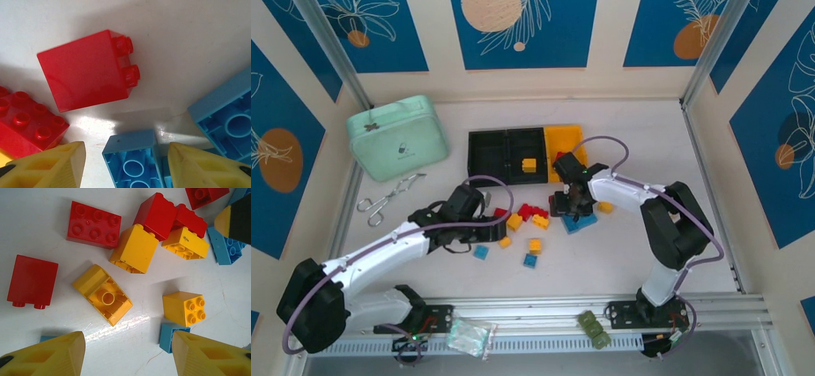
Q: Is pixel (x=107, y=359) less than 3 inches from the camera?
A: nope
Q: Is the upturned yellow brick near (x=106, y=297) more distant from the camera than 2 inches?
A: yep
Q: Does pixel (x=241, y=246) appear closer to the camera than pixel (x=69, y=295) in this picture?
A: nope
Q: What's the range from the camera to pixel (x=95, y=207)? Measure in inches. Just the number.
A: 6.3
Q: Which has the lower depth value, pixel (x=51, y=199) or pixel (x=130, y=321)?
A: pixel (x=51, y=199)
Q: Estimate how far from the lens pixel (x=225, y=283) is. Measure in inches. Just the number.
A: 10.3
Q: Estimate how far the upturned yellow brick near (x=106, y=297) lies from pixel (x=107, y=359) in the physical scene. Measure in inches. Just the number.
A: 3.1
